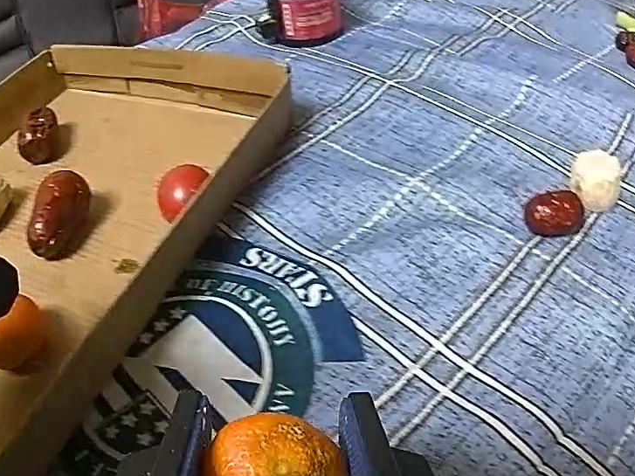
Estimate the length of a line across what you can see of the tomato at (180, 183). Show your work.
Physical span ≈ 2.7 cm
Edges: (159, 209), (195, 165)
Apparent span = √((195 - 159)² + (209 - 165)²) = 57 px
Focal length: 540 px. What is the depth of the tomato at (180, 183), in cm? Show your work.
Distance = focal length · physical span / apparent span = 540 · 2.7 / 57 = 25.6 cm
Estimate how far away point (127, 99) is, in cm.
36.3
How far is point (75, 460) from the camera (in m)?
0.197
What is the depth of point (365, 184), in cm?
27.4
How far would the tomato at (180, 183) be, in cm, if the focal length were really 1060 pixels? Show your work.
Distance = focal length · physical span / apparent span = 1060 · 2.7 / 57 = 50.2 cm
